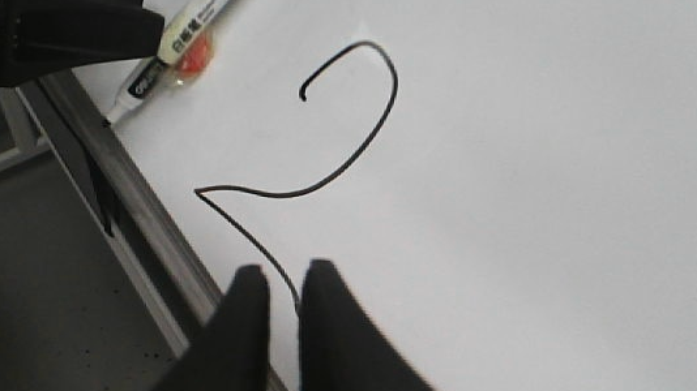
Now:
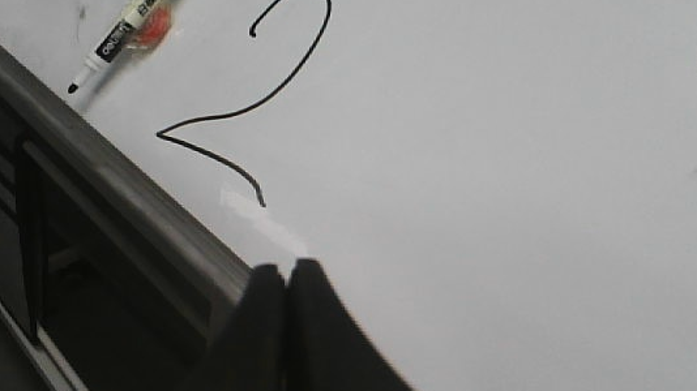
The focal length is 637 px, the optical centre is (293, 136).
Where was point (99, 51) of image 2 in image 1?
[132, 90]
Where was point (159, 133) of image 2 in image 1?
[198, 191]
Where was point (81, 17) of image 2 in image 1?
hidden
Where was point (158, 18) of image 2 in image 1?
[197, 51]
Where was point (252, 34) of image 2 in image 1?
[302, 97]
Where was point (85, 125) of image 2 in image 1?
[126, 157]
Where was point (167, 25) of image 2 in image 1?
[208, 56]
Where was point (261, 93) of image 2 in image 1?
[309, 178]
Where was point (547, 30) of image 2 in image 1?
[672, 210]
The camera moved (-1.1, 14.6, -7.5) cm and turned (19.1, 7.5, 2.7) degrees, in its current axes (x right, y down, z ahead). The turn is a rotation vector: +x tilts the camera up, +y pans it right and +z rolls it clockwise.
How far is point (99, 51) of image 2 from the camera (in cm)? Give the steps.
Same point in image 1: (132, 90)
Lens distortion: small
Without the rotation = (132, 90) rotated by (-19.1, -7.5, -2.7) degrees = (35, 320)
Parallax in y = 320 - 51 = 269 px
Pixels from centre = 320 - 136 = 184 px
Depth = (focal length · move down - pixels from centre · move ahead) / parallax = (637 · 14.6 - 184 · (-7.5)) / 269 = (9300.2 - (-1380)) / 269 = 10680.2 / 269 = 39.7 cm
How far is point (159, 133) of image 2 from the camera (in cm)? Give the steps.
Same point in image 1: (198, 191)
Lens distortion: small
Without the rotation = (198, 191) rotated by (-19.1, -7.5, -2.7) degrees = (105, 433)
Parallax in y = 433 - 133 = 300 px
Pixels from centre = 433 - 136 = 297 px
Depth = (focal length · move down - pixels from centre · move ahead) / parallax = (637 · 14.6 - 297 · (-7.5)) / 300 = (9300.2 - (-2227.5)) / 300 = 11527.7 / 300 = 38.4 cm
